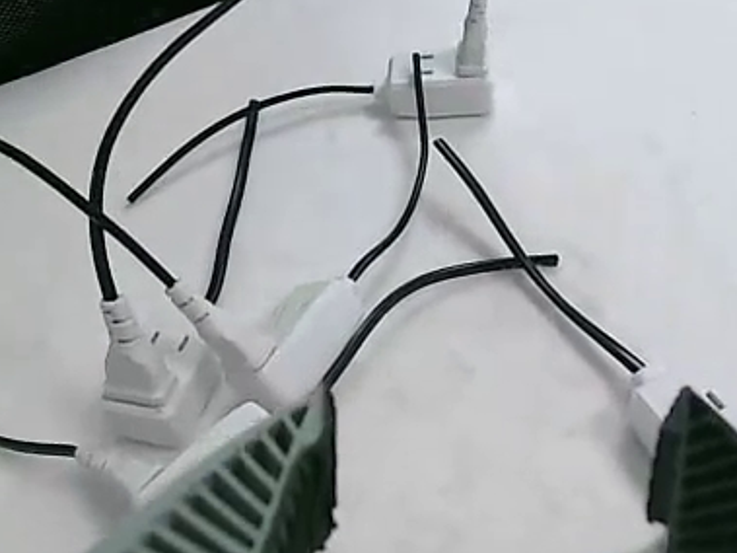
- Depth to point (605, 22), please.
A. 10 in B. 58 in C. 18 in D. 32 in
- C
- Kindly provide the distance between point (440, 283) and point (152, 12).
A. 52 in B. 27 in C. 14 in
- C
- depth of point (212, 330)
A. 13 in B. 28 in
- A
- Roughly how far is point (452, 396) from point (362, 59) in the actual scene?
A. 4 in B. 1 in C. 2 in D. 9 in
- D
- Which of point (152, 12) or point (452, 396) is the shorter distance from the camera?
A. point (152, 12) B. point (452, 396)
- B
- Give me the range from the camera to point (440, 283).
A. 15 in B. 26 in
- A
- between point (362, 59) and point (419, 300) which is further from camera
A. point (362, 59) B. point (419, 300)
- A
